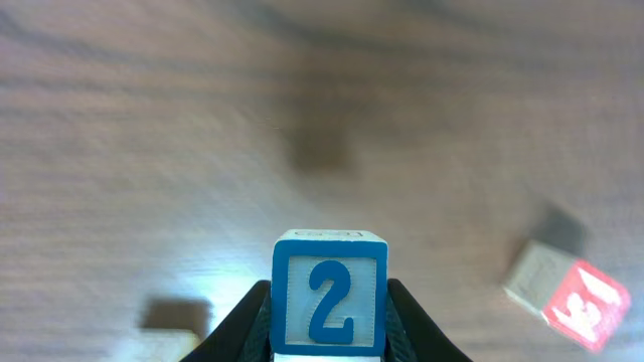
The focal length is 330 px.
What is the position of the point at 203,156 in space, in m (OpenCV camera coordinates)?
(-0.057, -0.012, 0.155)

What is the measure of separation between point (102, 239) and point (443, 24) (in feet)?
0.636

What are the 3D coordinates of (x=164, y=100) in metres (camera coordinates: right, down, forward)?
(-0.074, -0.038, 0.152)

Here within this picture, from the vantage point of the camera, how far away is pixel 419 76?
0.516ft

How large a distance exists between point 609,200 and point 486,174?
69mm

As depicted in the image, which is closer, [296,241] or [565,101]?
[296,241]

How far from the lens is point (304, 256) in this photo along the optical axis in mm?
81

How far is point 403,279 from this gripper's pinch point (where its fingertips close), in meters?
0.084

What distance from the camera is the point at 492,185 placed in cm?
16.5

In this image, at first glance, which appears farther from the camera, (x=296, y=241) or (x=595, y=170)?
(x=595, y=170)

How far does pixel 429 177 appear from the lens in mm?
162

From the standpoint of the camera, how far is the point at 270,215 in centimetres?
16.0

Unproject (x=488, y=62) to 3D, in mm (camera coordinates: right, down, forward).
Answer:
(80, -58, 159)

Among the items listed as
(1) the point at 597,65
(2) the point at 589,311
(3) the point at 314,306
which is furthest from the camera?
(1) the point at 597,65

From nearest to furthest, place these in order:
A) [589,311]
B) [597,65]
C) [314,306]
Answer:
[314,306] → [589,311] → [597,65]

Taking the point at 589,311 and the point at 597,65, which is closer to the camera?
the point at 589,311

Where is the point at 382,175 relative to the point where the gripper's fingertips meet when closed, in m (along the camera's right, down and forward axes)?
(0.030, -0.037, 0.066)

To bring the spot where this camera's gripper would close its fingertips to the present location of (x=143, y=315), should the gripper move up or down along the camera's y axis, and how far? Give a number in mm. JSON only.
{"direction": "down", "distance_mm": 33}

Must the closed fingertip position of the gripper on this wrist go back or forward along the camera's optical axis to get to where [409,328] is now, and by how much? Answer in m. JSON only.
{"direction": "back", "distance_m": 0.029}

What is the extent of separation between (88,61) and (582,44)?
0.778ft

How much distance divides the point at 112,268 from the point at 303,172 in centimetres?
10.4

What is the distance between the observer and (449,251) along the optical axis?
0.167 metres

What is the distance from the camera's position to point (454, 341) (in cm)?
17.2

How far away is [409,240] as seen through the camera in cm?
16.5

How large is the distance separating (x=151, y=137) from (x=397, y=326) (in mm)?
138

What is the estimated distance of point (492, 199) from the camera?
165 millimetres

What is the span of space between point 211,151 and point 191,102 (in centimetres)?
2.5
